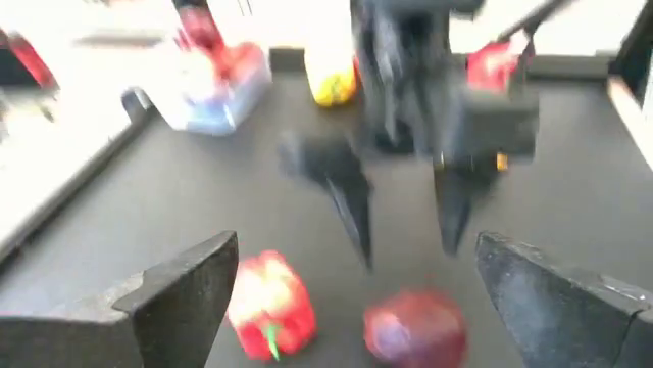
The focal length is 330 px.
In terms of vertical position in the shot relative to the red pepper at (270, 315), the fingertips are further up.
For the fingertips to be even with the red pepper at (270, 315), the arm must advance 0.107 meters.
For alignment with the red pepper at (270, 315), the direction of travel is left.
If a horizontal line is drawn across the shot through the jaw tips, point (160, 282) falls below it.
